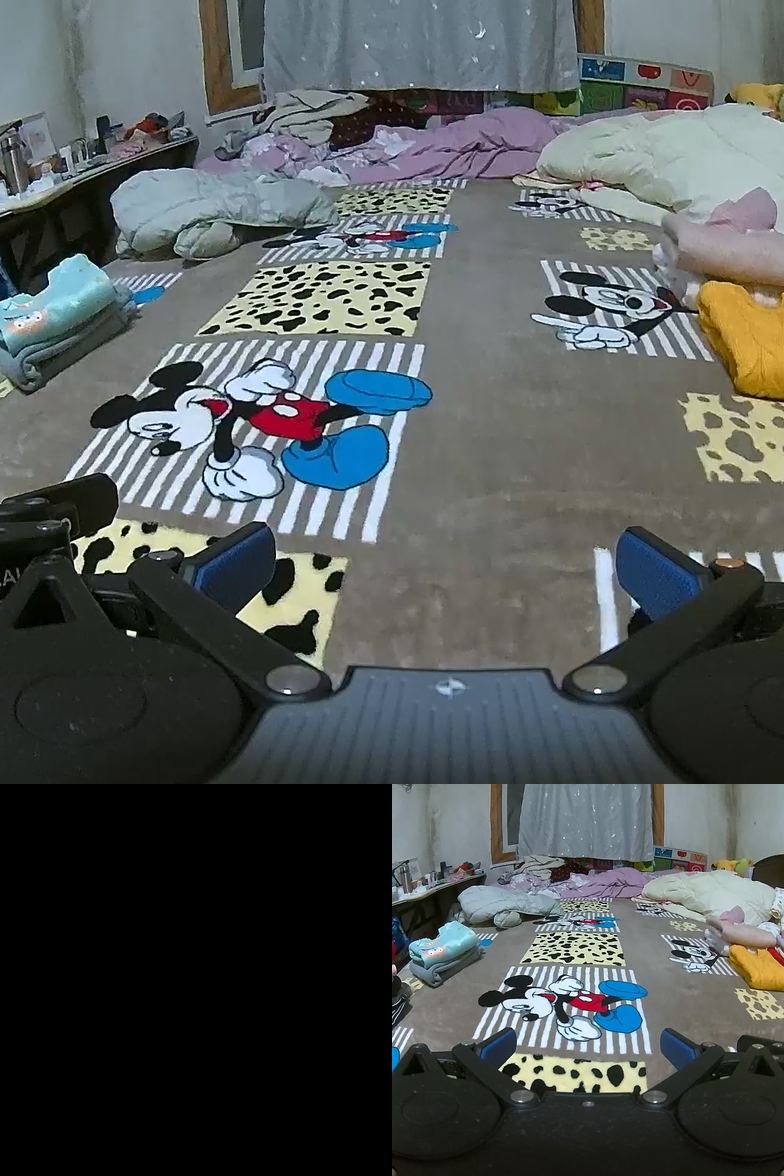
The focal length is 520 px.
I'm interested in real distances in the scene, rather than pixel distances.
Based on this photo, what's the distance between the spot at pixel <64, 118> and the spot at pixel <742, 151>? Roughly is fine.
262 centimetres
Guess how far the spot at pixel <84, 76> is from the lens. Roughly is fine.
183 centimetres
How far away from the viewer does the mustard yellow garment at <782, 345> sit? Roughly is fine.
44 centimetres
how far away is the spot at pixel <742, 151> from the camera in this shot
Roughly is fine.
85 centimetres
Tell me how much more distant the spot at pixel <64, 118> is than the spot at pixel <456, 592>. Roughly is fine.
152 centimetres
